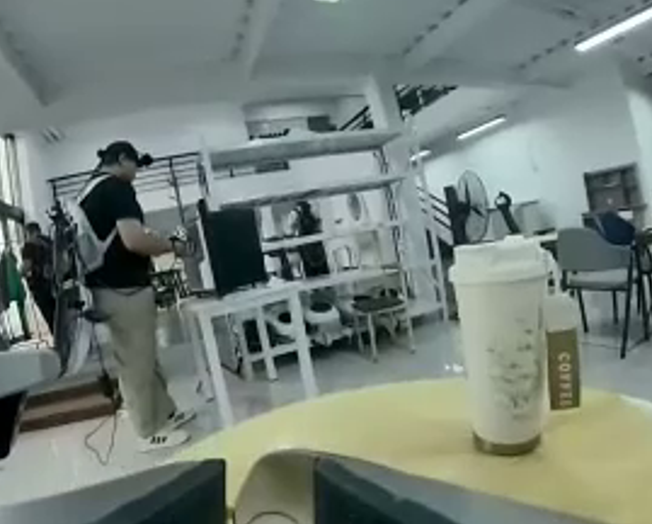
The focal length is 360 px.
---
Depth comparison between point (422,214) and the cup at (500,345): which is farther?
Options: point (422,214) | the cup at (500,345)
point (422,214)
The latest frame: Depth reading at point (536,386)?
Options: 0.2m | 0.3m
0.3m
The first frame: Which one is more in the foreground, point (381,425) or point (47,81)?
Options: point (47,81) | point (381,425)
point (381,425)
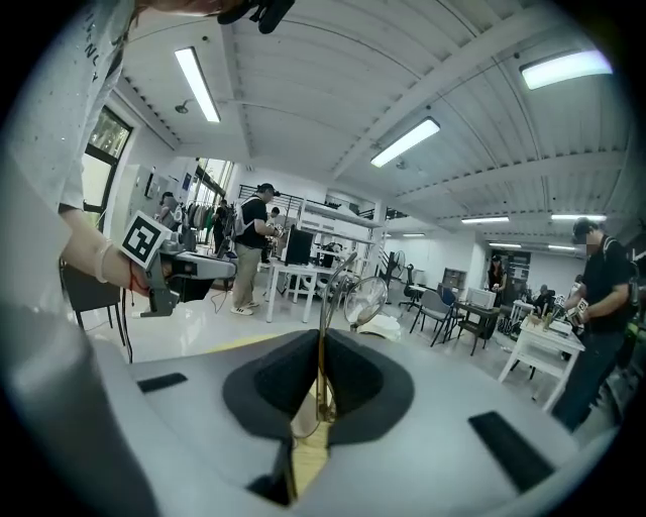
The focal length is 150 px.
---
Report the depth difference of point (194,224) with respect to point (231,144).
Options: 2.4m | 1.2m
1.2m
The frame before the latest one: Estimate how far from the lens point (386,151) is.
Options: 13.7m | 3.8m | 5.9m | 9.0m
3.8m
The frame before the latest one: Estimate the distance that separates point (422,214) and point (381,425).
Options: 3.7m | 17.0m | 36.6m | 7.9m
3.7m
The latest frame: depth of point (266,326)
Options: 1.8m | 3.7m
1.8m
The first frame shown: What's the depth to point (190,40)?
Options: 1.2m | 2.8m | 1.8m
2.8m
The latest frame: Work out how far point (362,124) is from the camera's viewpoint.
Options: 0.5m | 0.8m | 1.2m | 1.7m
1.7m
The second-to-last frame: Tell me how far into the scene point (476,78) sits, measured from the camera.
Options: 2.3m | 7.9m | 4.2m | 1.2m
4.2m
